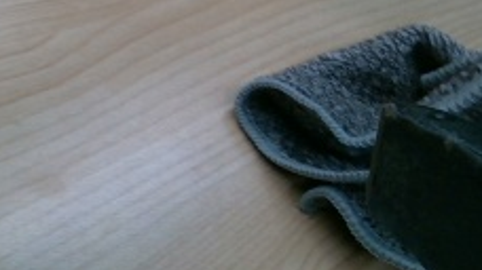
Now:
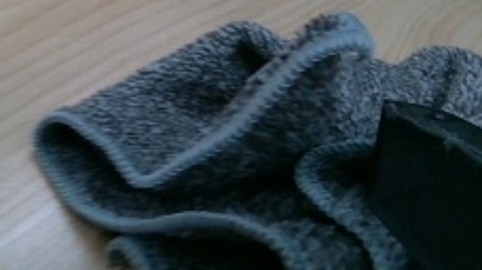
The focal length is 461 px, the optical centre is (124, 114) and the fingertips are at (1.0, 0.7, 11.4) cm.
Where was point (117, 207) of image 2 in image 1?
[316, 163]
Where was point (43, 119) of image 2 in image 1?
[250, 83]
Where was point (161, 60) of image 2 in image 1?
[341, 50]
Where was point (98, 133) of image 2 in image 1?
[308, 99]
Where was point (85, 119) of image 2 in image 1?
[292, 86]
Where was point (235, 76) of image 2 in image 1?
[406, 73]
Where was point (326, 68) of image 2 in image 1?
out of view
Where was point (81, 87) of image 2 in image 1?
[262, 66]
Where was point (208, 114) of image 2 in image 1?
[377, 103]
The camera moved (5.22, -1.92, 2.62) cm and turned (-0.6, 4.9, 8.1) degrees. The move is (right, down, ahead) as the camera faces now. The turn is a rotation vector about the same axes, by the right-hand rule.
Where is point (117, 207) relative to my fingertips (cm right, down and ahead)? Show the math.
Same point in image 1: (316, 163)
Lens distortion: small
Corrected for the turn = (316, 163) rotated by (0.6, -4.9, -8.1) degrees = (276, 133)
Disparity in x = 276 - 117 = 159 px
Pixels from centre = 276 - 124 = 152 px
Depth = (focal length * move right - pixels from centre * move ahead) / disparity = (461 * 5.22 - 152 * 2.62) / 159 = (2406.42 - 398.24) / 159 = 2008.18 / 159 = 12.6 cm
Right of the camera = (x - centre x) * depth / focal length = (117 - 124) * 12.6 / 461 = -0.2 cm
Down from the camera = (y - centre y) * depth / focal length = (207 - 114) * 12.6 / 461 = 2.5 cm
Offset = (right, down, depth) - fingertips = (-0.2, 2.5, 12.6) - (1.0, 0.7, 11.4) = (-1.2, 1.8, 1.2) cm
Is that point where the fingertips would close? no
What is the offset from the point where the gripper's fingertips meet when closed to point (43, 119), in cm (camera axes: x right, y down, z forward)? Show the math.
Same point in image 1: (250, 83)
Lens distortion: small
Corrected for the turn = (250, 83) rotated by (0.6, -4.9, -8.1) degrees = (203, 64)
Disparity in x = 203 - 43 = 160 px
Pixels from centre = 203 - 124 = 79 px
Depth = (focal length * move right - pixels from centre * move ahead) / disparity = (461 * 5.22 - 79 * 2.62) / 160 = (2406.42 - 206.98) / 160 = 2199.44 / 160 = 13.7 cm
Right of the camera = (x - centre x) * depth / focal length = (43 - 124) * 13.7 / 461 = -2.4 cm
Down from the camera = (y - centre y) * depth / focal length = (119 - 114) * 13.7 / 461 = 0.1 cm
Offset = (right, down, depth) - fingertips = (-2.4, 0.1, 13.7) - (1.0, 0.7, 11.4) = (-3.4, -0.6, 2.3) cm
Is that point where the fingertips would close? no
